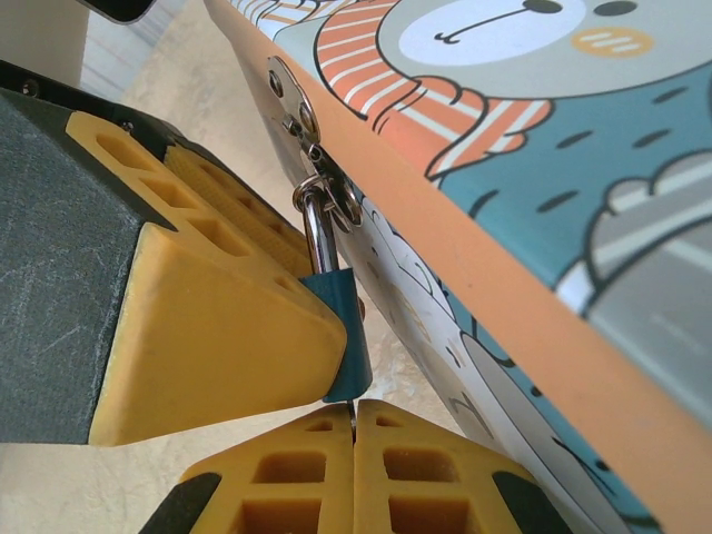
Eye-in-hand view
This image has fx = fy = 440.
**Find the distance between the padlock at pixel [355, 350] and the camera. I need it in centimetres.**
8.8 cm or so.

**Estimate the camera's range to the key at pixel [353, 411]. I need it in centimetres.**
8.6 cm from the camera.

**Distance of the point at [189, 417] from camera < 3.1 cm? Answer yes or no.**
No.

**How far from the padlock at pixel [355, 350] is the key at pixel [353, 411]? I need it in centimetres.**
Straight line: 1.2 cm.

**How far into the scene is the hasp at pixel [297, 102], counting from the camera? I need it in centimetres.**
8.0 cm.

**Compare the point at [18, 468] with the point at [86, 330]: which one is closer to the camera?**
The point at [86, 330], by the look of it.

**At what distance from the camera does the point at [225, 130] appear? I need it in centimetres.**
It's about 33.8 cm away.

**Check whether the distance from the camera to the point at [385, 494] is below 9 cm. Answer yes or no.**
Yes.

